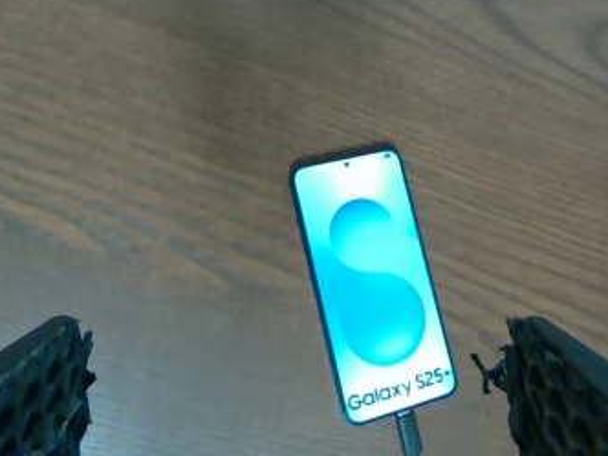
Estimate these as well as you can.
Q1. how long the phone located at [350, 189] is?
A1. 6.3 in.

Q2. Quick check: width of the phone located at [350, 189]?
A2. 2.9 in.

